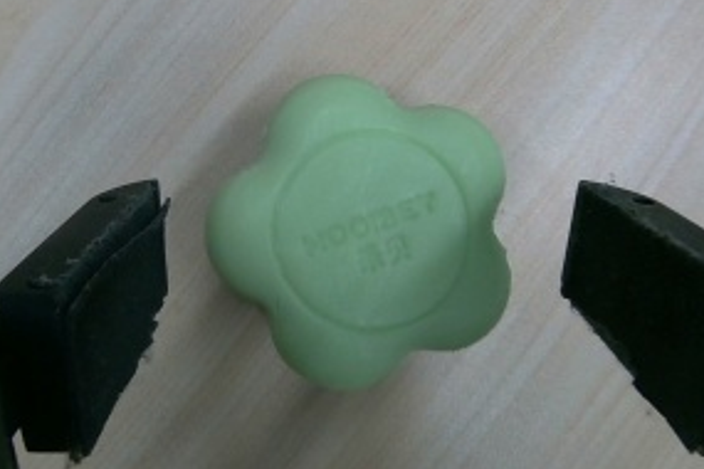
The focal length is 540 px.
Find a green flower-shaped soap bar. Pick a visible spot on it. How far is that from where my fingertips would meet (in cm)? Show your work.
Where the fingertips would meet: pixel (364, 213), depth ≈ 11.4 cm
Green flower-shaped soap bar: pixel (349, 230), depth ≈ 10.3 cm
Forward = object depth - fingertip depth = 10.3 - 11.4 = -1.1 cm
Right of the fingertips ≈ -0.4 cm
Down from the fingertips ≈ 0.3 cm
Distance = sqrt(forward^2 + right^2 + down^2) = sqrt((-1.1)^2 + (-0.4)^2 + 0.3^2) = 1.2 cm
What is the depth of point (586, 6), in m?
0.146
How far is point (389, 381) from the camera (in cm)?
13.8
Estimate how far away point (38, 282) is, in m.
0.064
